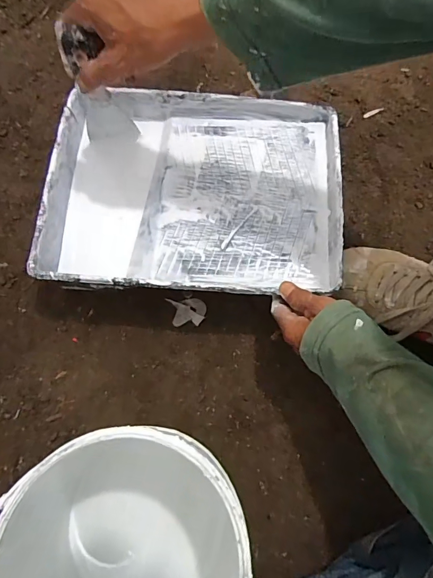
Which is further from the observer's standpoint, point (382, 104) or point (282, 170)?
point (382, 104)

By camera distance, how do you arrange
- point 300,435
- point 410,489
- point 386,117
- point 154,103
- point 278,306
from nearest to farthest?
1. point 410,489
2. point 278,306
3. point 300,435
4. point 154,103
5. point 386,117

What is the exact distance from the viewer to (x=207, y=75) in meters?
0.608

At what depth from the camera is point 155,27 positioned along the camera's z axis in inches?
13.36

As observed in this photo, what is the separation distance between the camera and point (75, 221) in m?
0.517

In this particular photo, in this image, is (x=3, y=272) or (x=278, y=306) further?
(x=3, y=272)

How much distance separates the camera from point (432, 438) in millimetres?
285

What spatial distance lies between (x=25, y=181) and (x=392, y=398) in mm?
529

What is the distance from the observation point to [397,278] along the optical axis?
48.0 centimetres

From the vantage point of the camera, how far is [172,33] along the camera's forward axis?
1.118ft

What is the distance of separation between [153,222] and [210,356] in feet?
0.607

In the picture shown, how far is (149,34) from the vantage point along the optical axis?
344 mm

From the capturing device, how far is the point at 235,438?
475 millimetres

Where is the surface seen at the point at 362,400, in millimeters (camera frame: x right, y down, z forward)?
(126, 97, 343)

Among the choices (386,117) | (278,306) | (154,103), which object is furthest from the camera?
(386,117)

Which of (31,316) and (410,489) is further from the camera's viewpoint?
(31,316)

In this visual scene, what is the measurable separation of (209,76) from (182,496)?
586mm

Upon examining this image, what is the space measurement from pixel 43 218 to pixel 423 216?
502 millimetres

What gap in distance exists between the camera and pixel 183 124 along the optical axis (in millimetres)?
546

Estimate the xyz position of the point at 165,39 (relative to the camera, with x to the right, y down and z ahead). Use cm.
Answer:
(-4.4, -21.8, 34.6)

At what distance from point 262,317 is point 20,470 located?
33.6 cm

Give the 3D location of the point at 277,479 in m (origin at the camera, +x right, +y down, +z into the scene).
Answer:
(0.071, 0.222, 0.461)

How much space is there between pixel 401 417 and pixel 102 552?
0.343 metres
